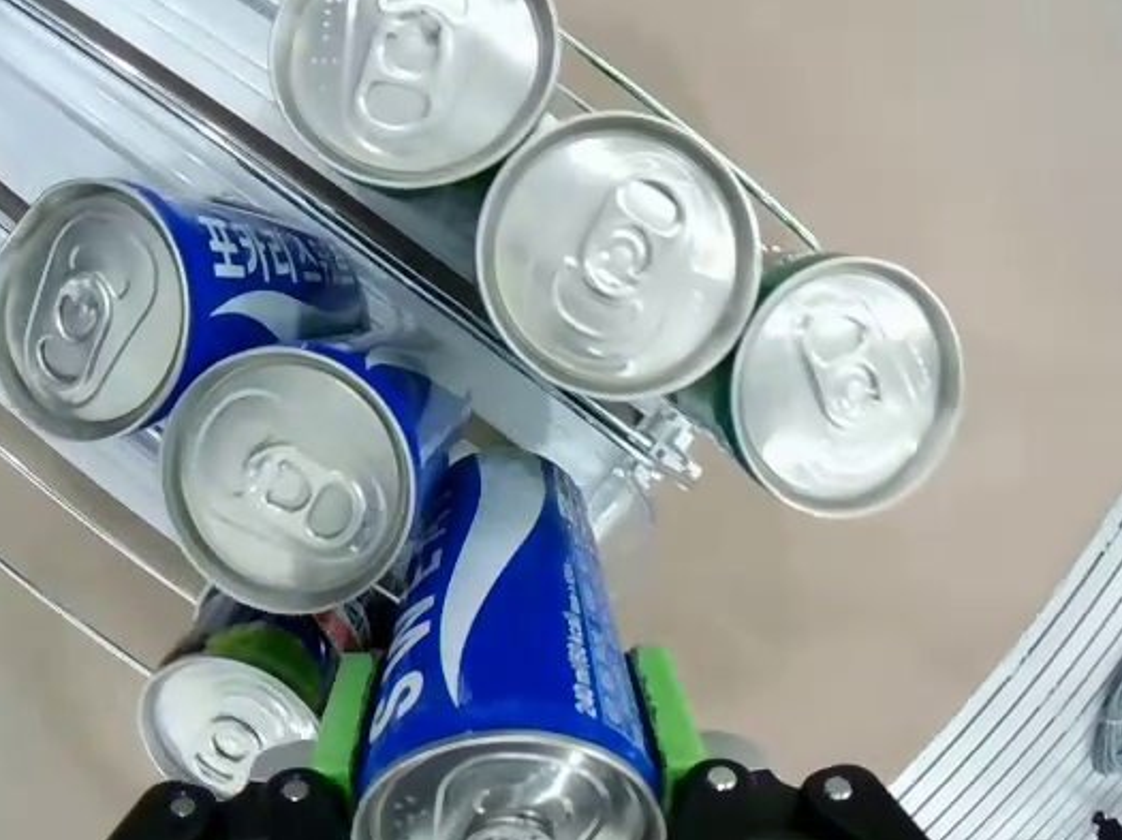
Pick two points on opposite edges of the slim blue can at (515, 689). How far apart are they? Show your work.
Physical size ≈ 4.4 cm
Endpoints: (376, 684), (635, 695)
Apparent size = √((635 - 376)² + (695 - 684)²) = 259 px
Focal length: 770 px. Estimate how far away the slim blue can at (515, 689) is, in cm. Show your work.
Depth = focal length · physical size / apparent size = 770 · 4.4 / 259 = 13.1 cm
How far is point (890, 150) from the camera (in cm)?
26.2
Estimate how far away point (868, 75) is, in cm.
25.4
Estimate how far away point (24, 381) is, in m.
0.132
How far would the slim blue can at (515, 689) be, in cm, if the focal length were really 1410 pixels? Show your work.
Depth = focal length · physical size / apparent size = 1410 · 4.4 / 259 = 24.0 cm
